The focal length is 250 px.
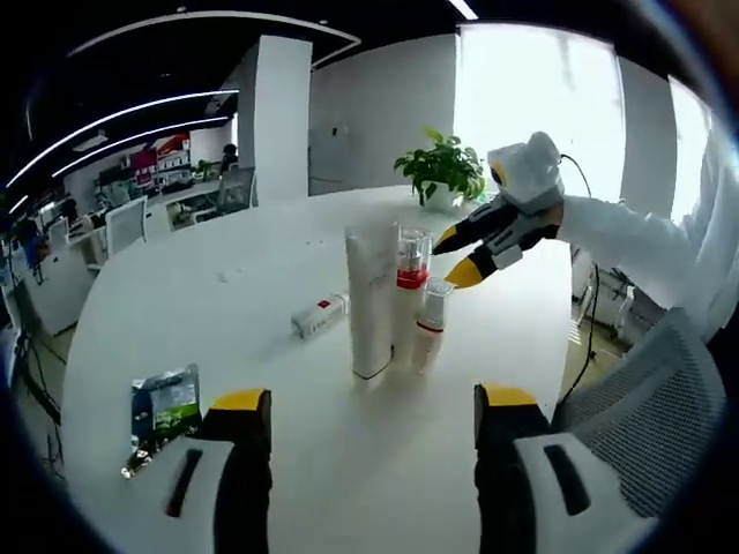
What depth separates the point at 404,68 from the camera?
211.1cm

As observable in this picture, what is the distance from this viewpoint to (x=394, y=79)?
225.1 centimetres

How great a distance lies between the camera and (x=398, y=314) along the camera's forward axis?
0.24 metres

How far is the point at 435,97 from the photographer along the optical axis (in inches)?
82.15

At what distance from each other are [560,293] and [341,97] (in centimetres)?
364.9

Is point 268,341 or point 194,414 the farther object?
point 268,341

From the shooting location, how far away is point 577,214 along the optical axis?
0.635 feet

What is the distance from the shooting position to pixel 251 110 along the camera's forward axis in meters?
2.08

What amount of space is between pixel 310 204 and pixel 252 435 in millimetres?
1046

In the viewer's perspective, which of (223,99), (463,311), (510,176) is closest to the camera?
(510,176)

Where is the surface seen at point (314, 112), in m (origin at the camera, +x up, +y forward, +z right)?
(2.652, 3.187, -0.951)

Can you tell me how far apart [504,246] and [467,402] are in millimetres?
176

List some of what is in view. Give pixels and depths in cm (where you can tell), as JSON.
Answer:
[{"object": "green-and-silver sachet", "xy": [163, 412]}, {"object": "potted plant", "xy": [440, 169], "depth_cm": 89.3}, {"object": "white round table", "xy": [173, 312], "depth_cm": 33.1}]

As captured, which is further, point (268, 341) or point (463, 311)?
point (463, 311)

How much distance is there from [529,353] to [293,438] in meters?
0.33

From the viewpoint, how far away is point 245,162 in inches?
98.73

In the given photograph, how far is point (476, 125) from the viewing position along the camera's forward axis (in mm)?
2014

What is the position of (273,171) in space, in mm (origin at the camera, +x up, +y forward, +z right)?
(1275, 2556, -1209)
